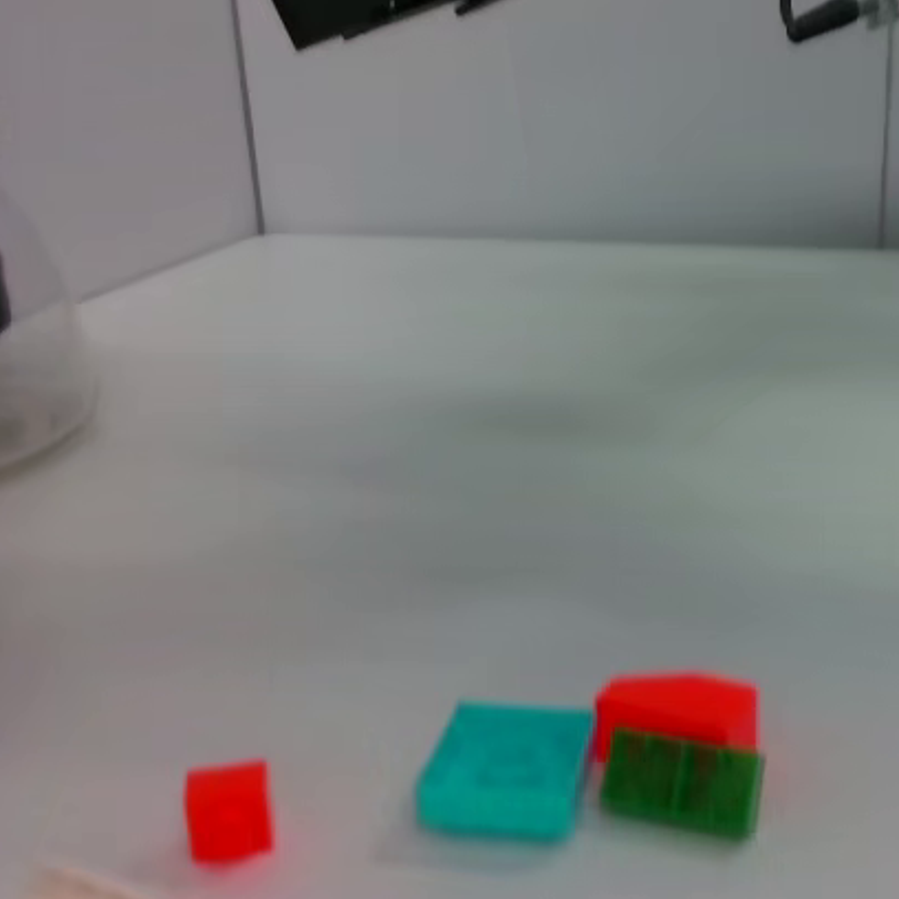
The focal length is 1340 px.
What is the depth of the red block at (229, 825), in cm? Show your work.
True size ≈ 1.8 cm
Opposite edges: (224, 768), (233, 863)
Apparent size = √((233 − 224)² + (863 − 768)²) = 95 px
Depth = focal length × true size / apparent size = 1340 × 1.8 / 95 = 25.4 cm
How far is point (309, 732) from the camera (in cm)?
31.2
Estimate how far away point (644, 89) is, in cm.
78.9
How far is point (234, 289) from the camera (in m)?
0.723
